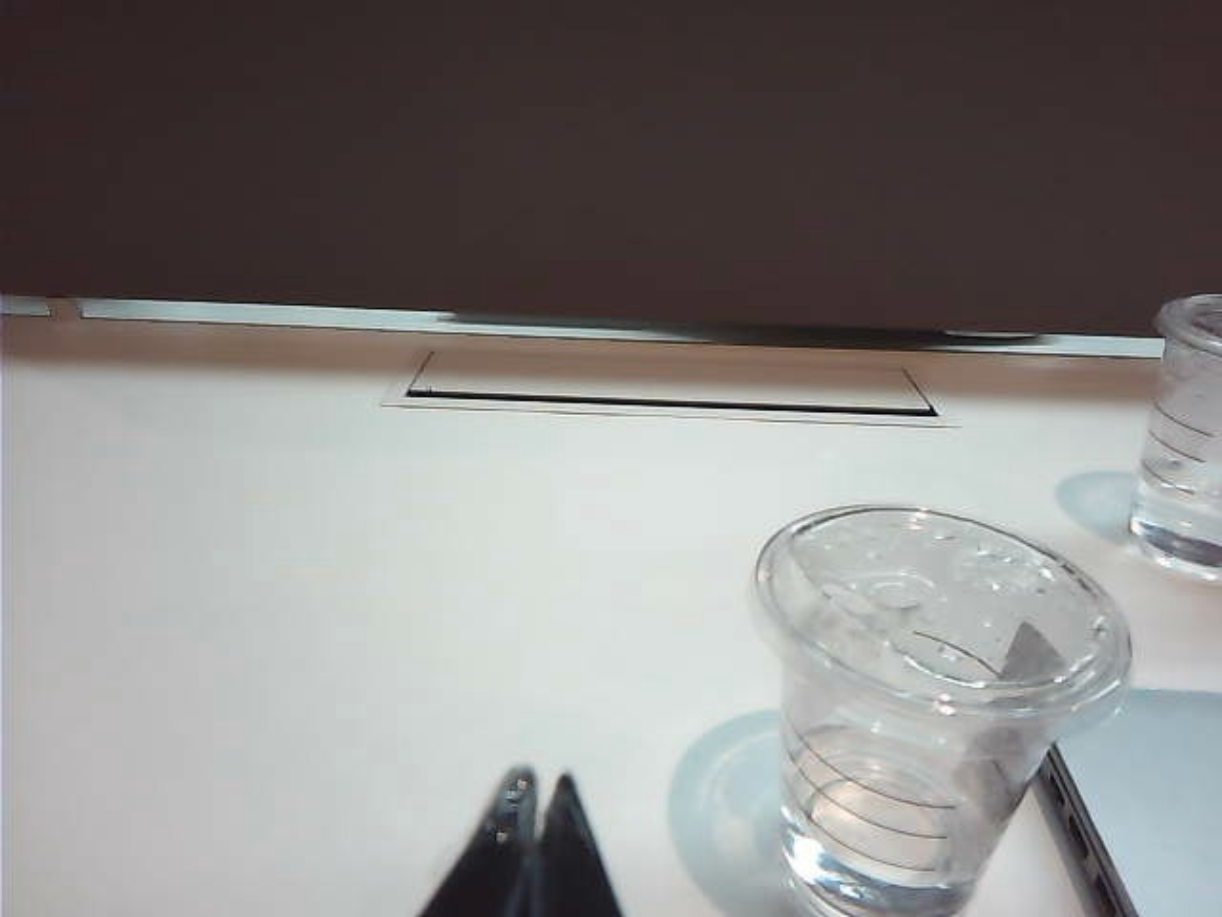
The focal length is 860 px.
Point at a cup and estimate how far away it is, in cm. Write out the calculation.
Position in the image: (1177, 505)
Edge pixels: (1176, 300), (1176, 568)
Apparent size = 568 - 300 = 268 px
Actual size ~ 13.8 cm
Distance = focal length * actual size / apparent size = 860 * 13.8 / 268 = 44.3 cm
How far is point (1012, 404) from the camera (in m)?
0.663
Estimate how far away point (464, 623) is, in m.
0.404
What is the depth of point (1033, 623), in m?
0.237
